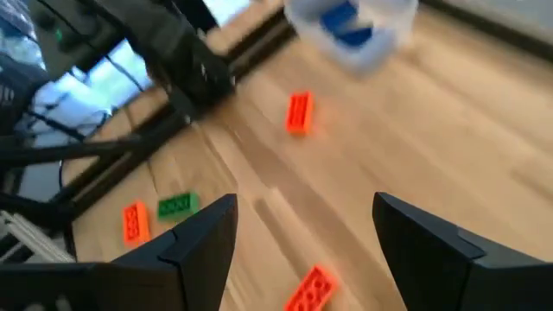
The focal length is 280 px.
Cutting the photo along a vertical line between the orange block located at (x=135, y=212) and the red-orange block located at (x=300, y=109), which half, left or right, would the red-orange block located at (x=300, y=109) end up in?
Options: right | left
right
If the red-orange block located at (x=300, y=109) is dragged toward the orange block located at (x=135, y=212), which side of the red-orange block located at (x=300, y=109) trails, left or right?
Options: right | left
right
